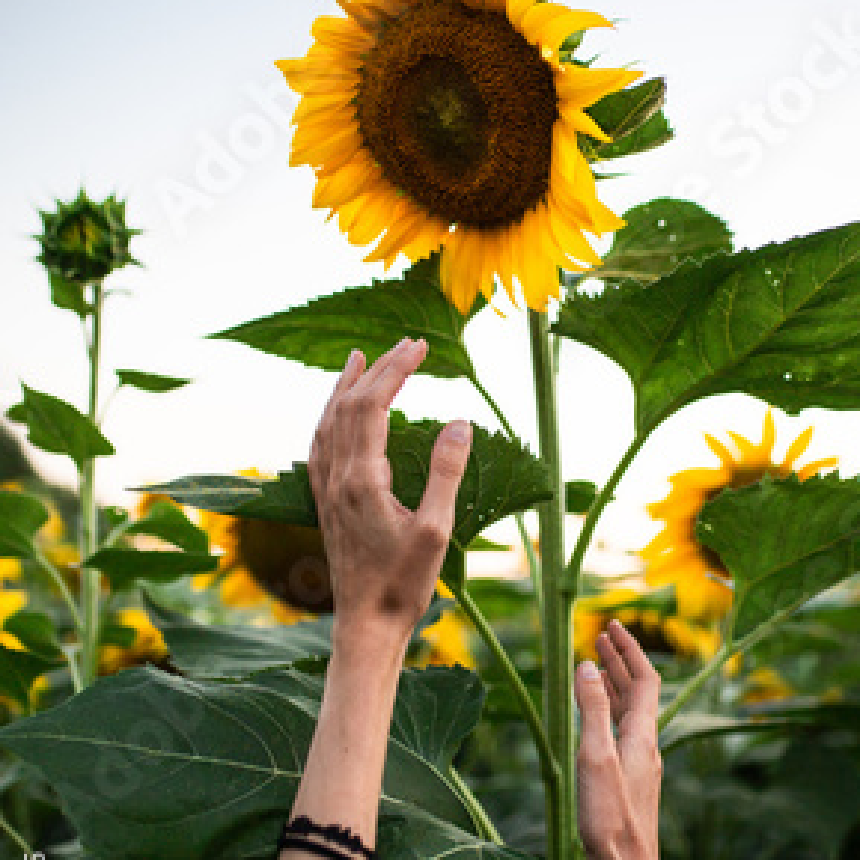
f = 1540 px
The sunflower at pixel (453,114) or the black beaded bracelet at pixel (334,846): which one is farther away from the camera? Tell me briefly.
The sunflower, I'd say.
